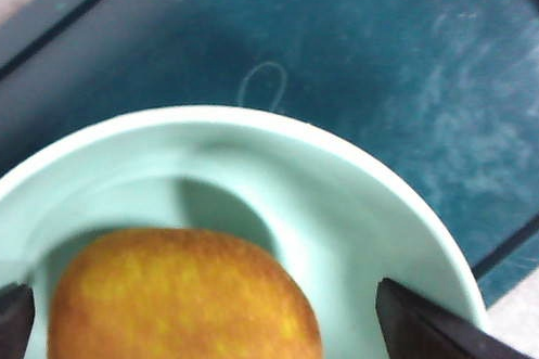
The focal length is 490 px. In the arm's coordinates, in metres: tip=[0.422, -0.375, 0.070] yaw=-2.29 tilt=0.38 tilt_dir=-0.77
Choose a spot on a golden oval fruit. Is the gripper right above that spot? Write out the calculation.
Golden oval fruit: pixel (183, 333)
Spot straight below the gripper: (211, 295)
Offset right in the picture: about -0.006 m
Offset up in the picture: about -0.005 m
Picture right, in the arm's axes = (cos(yaw), sin(yaw)) = (cos(-2.29), sin(-2.29)) = (-0.659, -0.752)
Picture up, in the arm's axes = (-sin(yaw), cos(yaw)) = (0.752, -0.659)
Move = offset right * picture right + offset up * picture up = -0.006 * (-0.659, -0.752) + (-0.005) * (0.752, -0.659) = (0.000, 0.008) m
Target = tip + move = (0.422, -0.375) + (0.000, 0.008) = (0.422, -0.367) m
Distance to move = sqrt(0.000^2 + 0.008^2) = 0.008 m
Lined up (within 0.02 m)? 0.008 < 0.02, so yes
